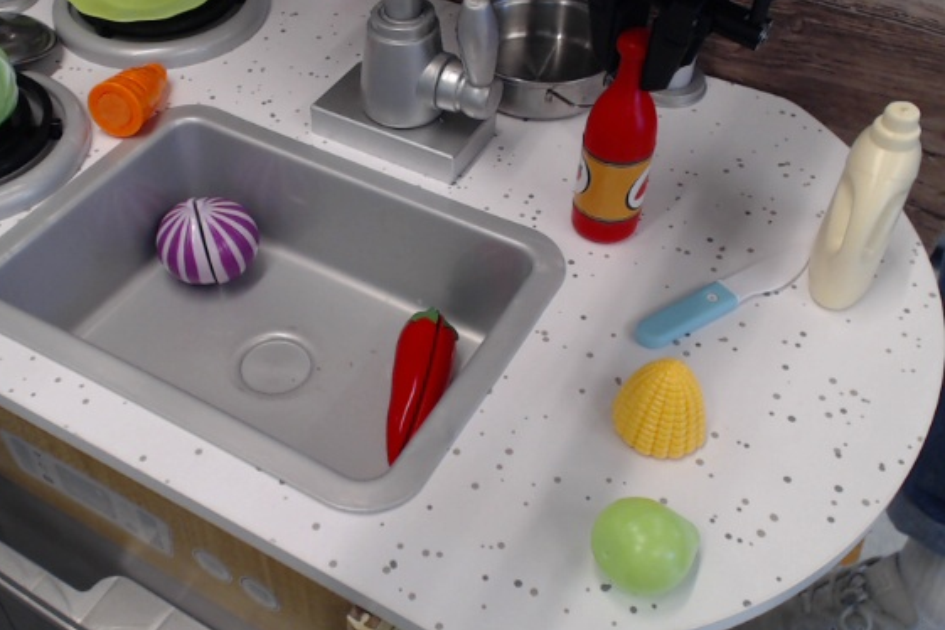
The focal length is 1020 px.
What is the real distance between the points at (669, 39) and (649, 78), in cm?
2.7
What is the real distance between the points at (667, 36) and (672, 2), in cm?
1.6
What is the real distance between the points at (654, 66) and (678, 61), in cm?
1.2
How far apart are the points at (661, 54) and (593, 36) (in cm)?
3.4
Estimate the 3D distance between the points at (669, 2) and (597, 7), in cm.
3.4
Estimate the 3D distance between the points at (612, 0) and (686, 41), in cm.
3.6
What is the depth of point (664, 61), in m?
0.434
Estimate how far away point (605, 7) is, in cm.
43.5
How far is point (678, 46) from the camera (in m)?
0.423
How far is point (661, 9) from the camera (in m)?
0.416
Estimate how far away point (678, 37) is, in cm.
42.0
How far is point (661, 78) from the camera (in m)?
0.443
